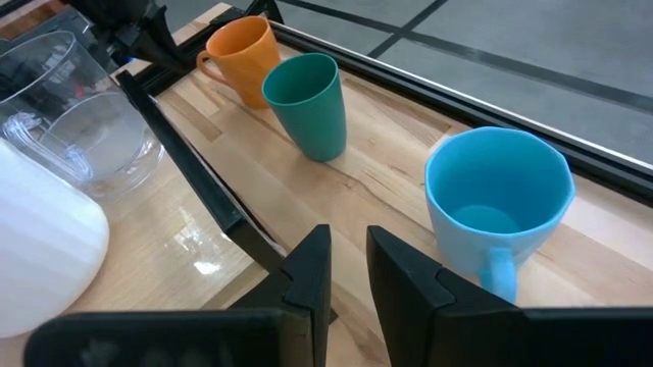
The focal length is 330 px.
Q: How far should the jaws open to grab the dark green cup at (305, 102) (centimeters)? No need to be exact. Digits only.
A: 7
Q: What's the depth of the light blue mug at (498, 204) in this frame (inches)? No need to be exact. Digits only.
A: 11
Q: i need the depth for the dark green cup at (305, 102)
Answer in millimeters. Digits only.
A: 303
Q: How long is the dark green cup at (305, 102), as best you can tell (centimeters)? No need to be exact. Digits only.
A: 11
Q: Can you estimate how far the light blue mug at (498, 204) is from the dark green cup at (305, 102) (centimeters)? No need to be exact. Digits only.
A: 19
